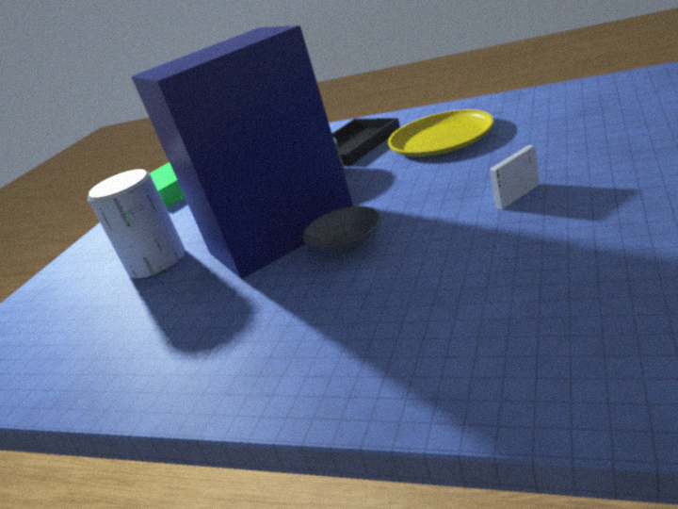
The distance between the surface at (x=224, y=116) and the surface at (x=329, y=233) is 0.166 metres.
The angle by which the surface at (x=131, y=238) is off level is 90 deg.
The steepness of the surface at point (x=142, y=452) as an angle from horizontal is 90 deg.
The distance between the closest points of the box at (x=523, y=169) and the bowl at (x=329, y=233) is 0.116 metres.
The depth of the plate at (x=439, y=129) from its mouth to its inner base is 0.012 metres.
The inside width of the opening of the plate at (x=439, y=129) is 0.137 metres.
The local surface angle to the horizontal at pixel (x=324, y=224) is 47 deg.
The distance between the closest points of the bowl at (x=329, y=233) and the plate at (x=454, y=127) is 0.156 metres.
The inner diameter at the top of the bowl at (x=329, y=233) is 0.080 metres.
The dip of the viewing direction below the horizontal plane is 28 deg.
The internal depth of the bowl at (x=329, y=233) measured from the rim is 0.019 metres.
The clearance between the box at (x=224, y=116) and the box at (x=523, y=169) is 0.160 metres.
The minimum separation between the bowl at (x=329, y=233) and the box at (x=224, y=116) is 0.006 metres.
